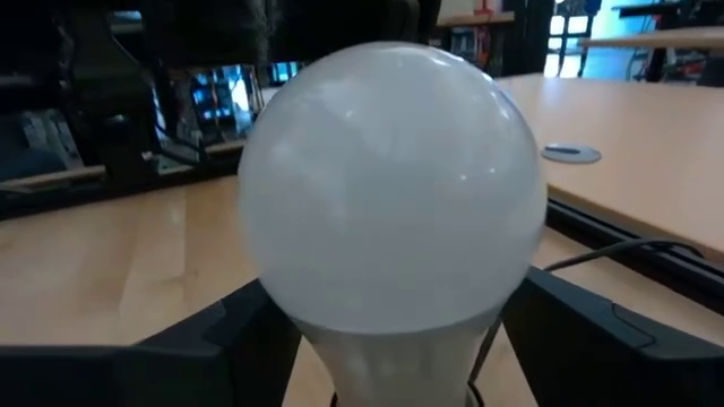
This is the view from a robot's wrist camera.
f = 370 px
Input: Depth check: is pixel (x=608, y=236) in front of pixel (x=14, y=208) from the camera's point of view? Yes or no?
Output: Yes
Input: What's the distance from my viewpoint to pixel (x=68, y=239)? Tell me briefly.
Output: 36.5 cm, roughly.
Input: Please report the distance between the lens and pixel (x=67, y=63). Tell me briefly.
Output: 38.4 cm.
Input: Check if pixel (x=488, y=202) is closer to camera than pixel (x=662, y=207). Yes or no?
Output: Yes
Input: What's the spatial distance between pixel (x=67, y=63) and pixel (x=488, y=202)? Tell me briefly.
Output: It comes to 48.9 cm.
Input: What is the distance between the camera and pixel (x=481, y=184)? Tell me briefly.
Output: Looks like 6.2 cm.
